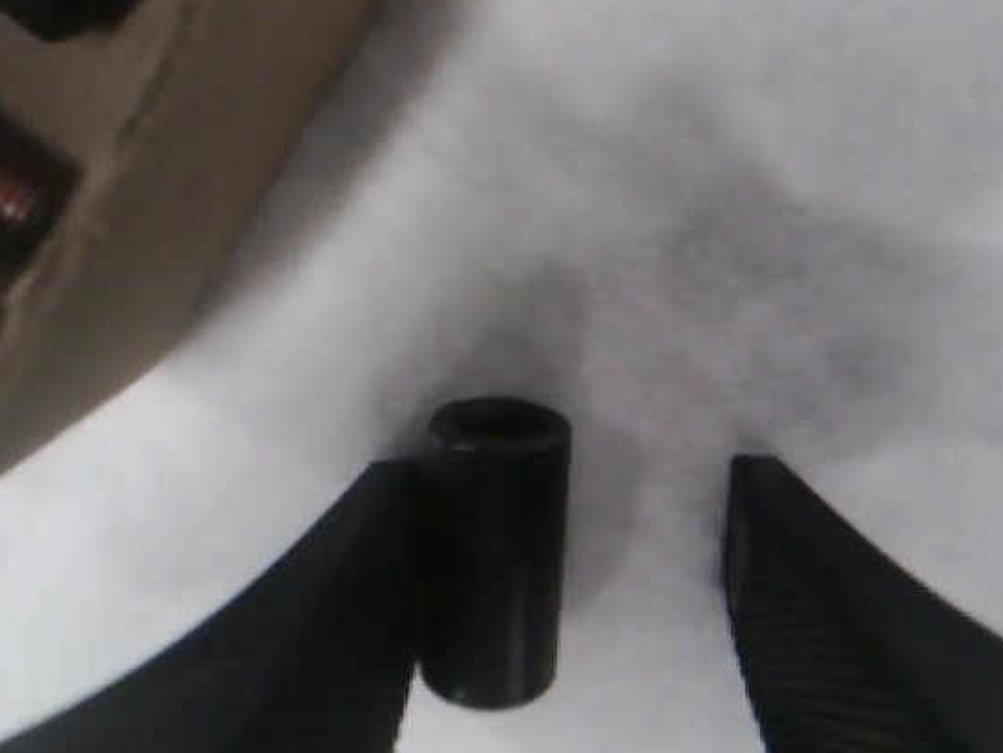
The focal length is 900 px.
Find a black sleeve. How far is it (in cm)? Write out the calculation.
Location: (494, 558)
Edges: (477, 708), (497, 399)
Size in pixels = √((497 - 477)² + (708 - 399)²) = 310 px
Physical size ≈ 3.9 cm
Depth = focal length × physical size / size in pixels = 900 × 3.9 / 310 = 11.3 cm
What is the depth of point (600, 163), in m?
0.123
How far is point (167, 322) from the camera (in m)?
0.117
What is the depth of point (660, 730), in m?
0.140
